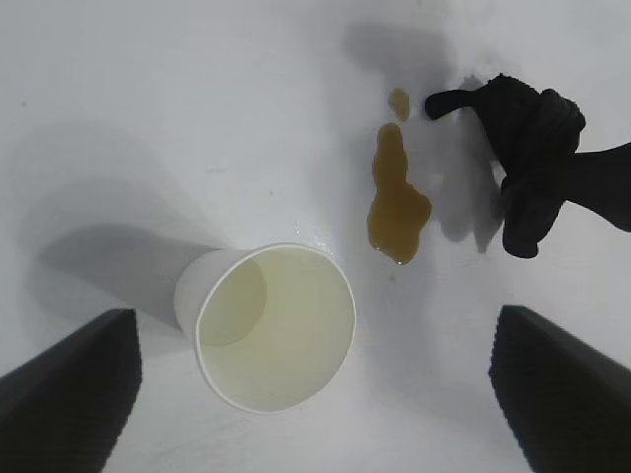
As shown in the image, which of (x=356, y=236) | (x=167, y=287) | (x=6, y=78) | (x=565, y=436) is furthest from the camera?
(x=356, y=236)

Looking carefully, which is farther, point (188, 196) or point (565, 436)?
point (188, 196)

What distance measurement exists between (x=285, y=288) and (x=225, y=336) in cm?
4.0

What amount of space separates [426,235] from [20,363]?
0.774ft

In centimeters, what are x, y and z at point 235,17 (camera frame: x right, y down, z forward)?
(-4.5, -10.7, 26.5)

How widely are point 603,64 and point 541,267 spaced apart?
18.0 centimetres

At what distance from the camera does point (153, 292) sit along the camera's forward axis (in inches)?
9.77

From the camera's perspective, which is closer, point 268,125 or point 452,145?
point 268,125

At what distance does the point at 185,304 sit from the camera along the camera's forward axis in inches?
8.50

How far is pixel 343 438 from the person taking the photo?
0.309 metres

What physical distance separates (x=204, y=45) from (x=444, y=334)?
23.6 cm

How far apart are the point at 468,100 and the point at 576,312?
0.667ft

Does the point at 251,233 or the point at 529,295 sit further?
the point at 529,295

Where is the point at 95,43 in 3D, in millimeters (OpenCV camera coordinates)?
(-102, -81, 232)

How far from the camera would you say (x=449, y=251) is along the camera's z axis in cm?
34.8

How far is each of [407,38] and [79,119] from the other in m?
0.200

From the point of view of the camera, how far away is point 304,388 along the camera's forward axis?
21.3 cm

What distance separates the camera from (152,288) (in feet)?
0.813

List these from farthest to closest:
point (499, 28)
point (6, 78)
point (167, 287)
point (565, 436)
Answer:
point (499, 28) > point (167, 287) > point (6, 78) > point (565, 436)

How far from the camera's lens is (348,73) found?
11.88 inches

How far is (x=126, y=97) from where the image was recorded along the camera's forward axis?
23.9 cm

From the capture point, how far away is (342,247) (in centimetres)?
30.4

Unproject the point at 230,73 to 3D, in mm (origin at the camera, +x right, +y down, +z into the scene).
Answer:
(-47, -78, 265)
